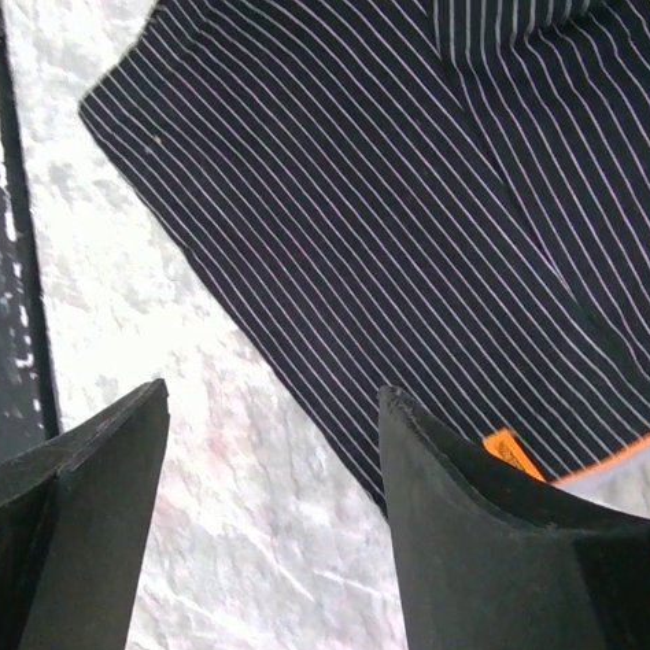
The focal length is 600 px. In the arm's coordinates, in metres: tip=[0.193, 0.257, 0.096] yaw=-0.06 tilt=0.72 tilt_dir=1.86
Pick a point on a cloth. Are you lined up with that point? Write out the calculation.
Cloth: at (530, 232)
Spot straight below the gripper: (341, 332)
Gap right in the picture ~ 0.065 m
Gap up in the picture ~ 0.039 m
Picture right, in the arm's axes = (cos(yaw), sin(yaw)) = (cos(-0.06), sin(-0.06)) = (0.998, -0.060)
Picture up, in the arm's axes = (-sin(yaw), cos(yaw)) = (0.060, 0.998)
Move = gap right * picture right + gap up * picture up = 0.065 * (0.998, -0.060) + 0.039 * (0.060, 0.998) = (0.067, 0.035) m
New position = tip + move = (0.193, 0.257) + (0.067, 0.035) = (0.260, 0.292) m
Distance to move = sqrt(0.067**2 + 0.035**2) = 0.076 m
Lined up (within 0.02 m)? 0.076 >= 0.02, so no
